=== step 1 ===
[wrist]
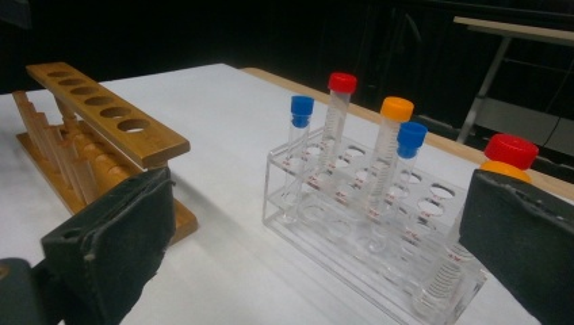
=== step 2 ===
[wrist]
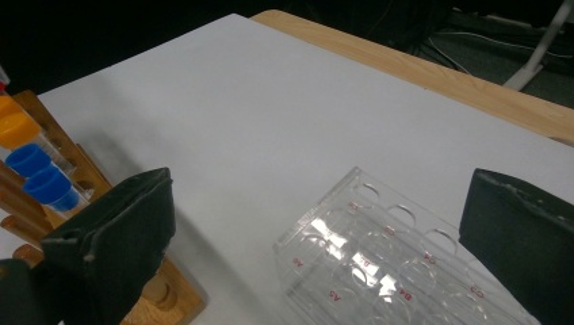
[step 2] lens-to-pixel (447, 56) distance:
158.5 centimetres.
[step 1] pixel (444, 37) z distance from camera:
186.0 centimetres.
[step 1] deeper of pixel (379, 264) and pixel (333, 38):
Pixel (333, 38).
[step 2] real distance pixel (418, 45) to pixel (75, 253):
185.9 centimetres.
